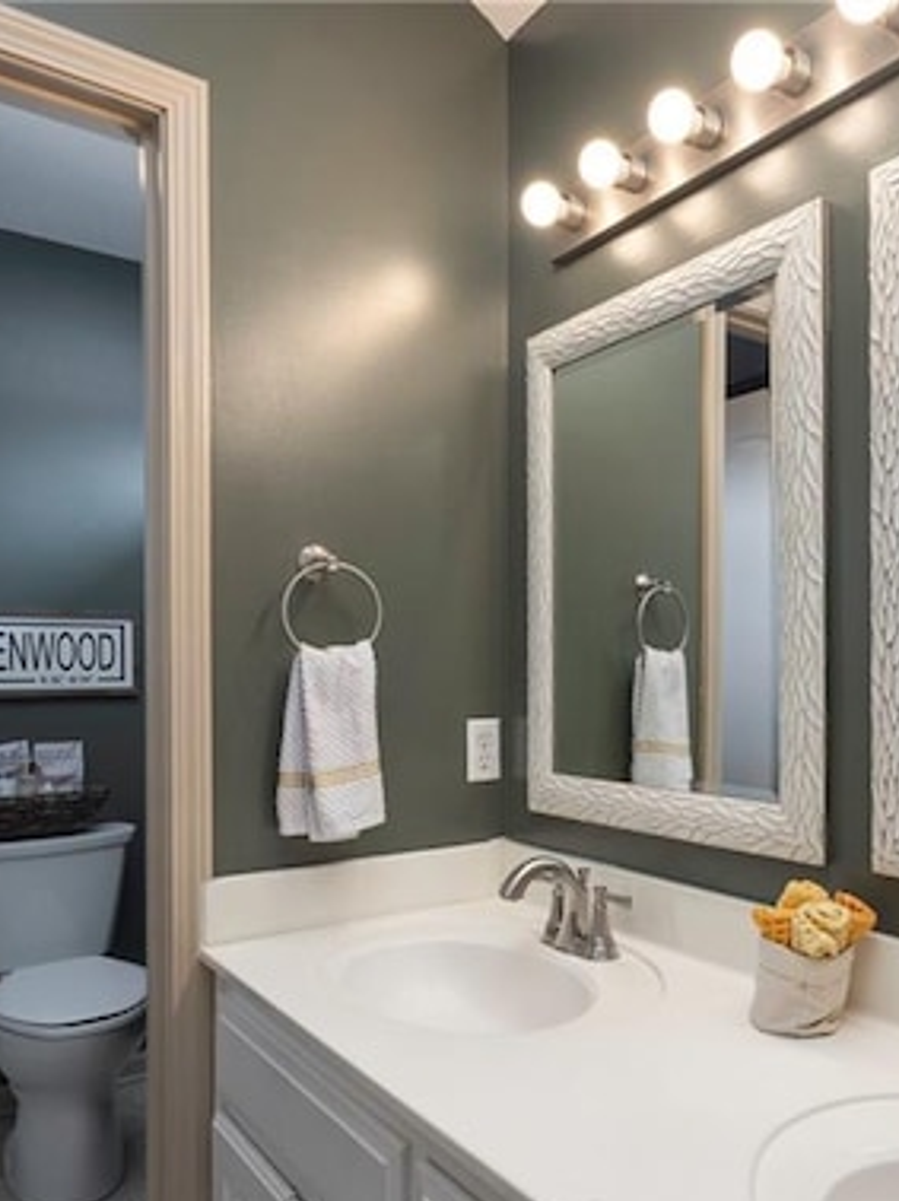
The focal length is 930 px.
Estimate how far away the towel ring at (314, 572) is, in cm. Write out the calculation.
Endpoints: (279, 604), (385, 605)
True size: about 16.9 cm
Size in the image = sqrt((385 - 279)^2 + (605 - 604)^2) = 106 px
Depth = focal length * true size / size in the image = 930 * 16.9 / 106 = 148.3 cm
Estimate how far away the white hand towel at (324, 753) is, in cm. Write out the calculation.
Endpoints: (320, 646), (332, 842)
True size: about 30.4 cm
Size in the image = sqrt((332 - 320)^2 + (842 - 646)^2) = 196 px
Depth = focal length * true size / size in the image = 930 * 30.4 / 196 = 144.2 cm
